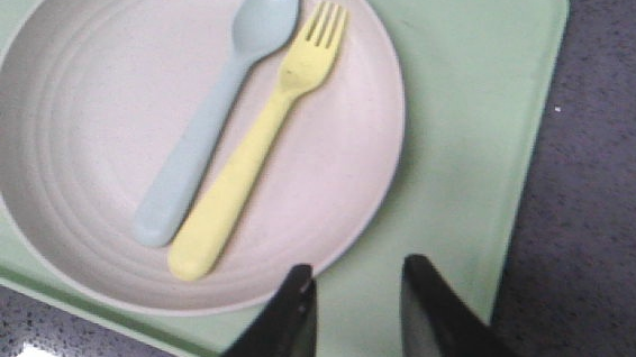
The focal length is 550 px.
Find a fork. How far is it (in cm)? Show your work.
Pixel: (200, 239)
Opposite edges: (178, 278), (341, 6)
Span in pixels = √((341 - 178)² + (278 - 6)²) = 317 px
Actual span ≈ 16.2 cm
Distance from the camera = focal length · actual span / span in pixels = 550 · 16.2 / 317 = 28.1 cm
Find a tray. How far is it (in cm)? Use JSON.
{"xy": [473, 9], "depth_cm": 32.0}
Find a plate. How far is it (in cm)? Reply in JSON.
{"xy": [110, 65], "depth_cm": 29.6}
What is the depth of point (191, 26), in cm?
30.5
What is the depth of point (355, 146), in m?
0.284
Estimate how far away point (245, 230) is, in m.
0.272
